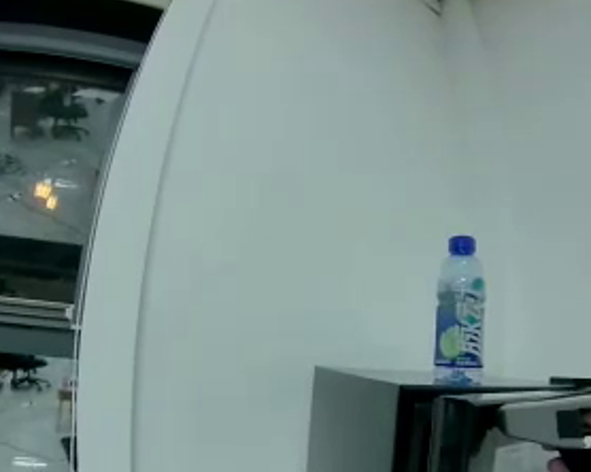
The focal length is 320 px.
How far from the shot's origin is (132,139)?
599 mm

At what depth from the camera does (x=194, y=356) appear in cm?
54.5

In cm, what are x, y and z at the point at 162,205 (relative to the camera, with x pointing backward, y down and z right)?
(-60.3, -6.5, -25.2)

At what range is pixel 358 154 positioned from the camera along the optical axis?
0.85 meters

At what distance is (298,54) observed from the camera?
0.86 meters

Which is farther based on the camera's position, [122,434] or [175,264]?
[175,264]

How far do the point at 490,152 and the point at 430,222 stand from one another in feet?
1.27

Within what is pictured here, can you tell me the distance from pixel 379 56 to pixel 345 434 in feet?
3.63

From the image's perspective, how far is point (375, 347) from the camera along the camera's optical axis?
70.7 cm

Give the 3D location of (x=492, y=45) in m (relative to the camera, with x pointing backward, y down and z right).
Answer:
(-1.126, -0.801, 0.760)

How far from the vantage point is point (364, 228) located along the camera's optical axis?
78.7 cm

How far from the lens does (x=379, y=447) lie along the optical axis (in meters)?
0.30

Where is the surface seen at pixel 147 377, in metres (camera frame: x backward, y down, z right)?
(-0.502, 0.239, -0.266)

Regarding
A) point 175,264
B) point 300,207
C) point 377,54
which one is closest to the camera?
point 175,264

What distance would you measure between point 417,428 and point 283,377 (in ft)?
1.18

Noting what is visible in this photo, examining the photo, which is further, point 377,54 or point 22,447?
point 377,54

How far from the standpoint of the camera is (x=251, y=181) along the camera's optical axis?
2.278 feet

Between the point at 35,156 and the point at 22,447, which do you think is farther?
the point at 35,156

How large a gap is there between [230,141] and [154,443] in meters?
0.62

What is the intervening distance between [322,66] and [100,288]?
78.7cm

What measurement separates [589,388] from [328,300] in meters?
0.52

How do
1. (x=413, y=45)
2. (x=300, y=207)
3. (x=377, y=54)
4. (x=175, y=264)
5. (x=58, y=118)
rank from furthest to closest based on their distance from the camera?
(x=413, y=45)
(x=377, y=54)
(x=58, y=118)
(x=300, y=207)
(x=175, y=264)

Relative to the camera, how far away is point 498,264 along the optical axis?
0.88 metres
